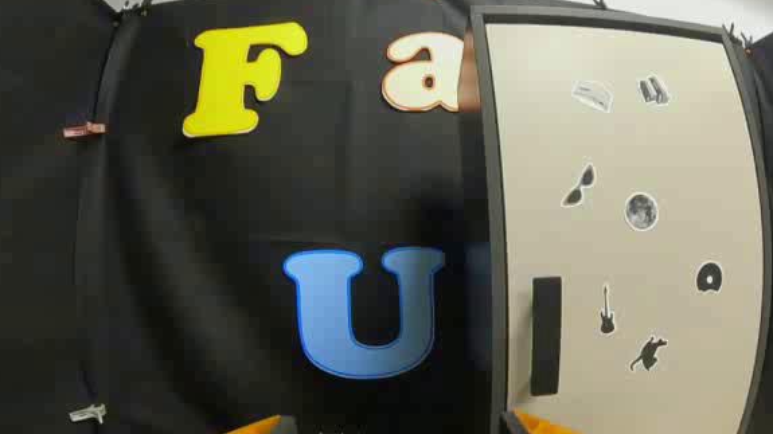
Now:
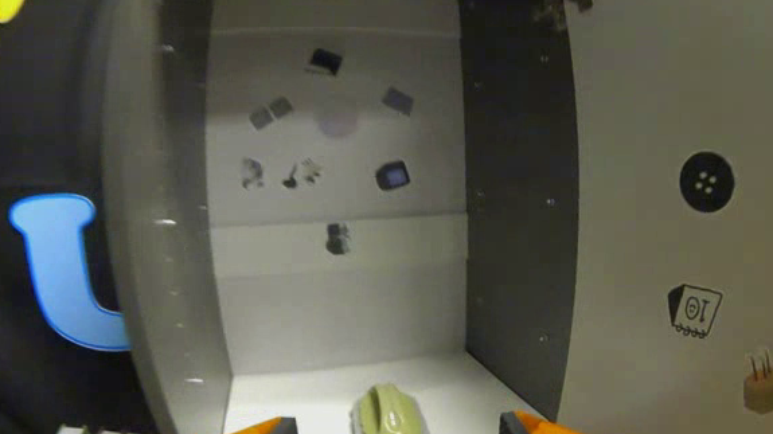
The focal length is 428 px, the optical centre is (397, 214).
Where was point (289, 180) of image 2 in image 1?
hidden
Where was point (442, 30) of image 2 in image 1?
hidden
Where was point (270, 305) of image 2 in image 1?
hidden
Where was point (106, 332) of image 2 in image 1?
[363, 363]
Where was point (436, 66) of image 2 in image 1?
hidden
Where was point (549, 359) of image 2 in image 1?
hidden
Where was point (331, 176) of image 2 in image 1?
hidden
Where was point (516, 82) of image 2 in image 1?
hidden
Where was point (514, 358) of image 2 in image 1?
hidden
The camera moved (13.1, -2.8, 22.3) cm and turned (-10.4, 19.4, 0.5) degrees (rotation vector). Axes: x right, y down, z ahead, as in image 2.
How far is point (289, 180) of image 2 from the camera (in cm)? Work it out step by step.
Match in image 1: hidden, so can't triangulate
Depth by eye ≈ 54.7 cm
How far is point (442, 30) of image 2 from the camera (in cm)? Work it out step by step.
Match in image 1: hidden, so can't triangulate
Depth by eye ≈ 58.2 cm
